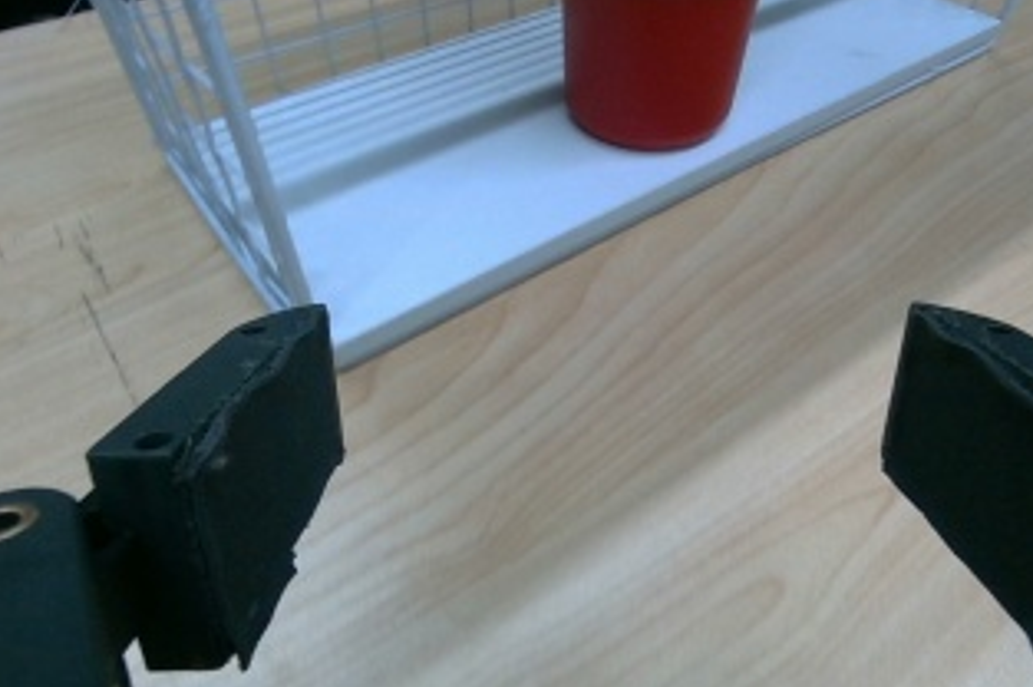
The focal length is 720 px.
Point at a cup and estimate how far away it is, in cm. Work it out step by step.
Pixel: (658, 51)
Edge pixels: (566, 59), (740, 59)
Size in pixels = 740 - 566 = 174 px
Real size ~ 7.2 cm
Distance from the camera = focal length * real size / size in pixels = 720 * 7.2 / 174 = 29.8 cm
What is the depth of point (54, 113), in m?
0.359
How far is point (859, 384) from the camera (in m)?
0.241
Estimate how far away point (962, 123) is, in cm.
35.1
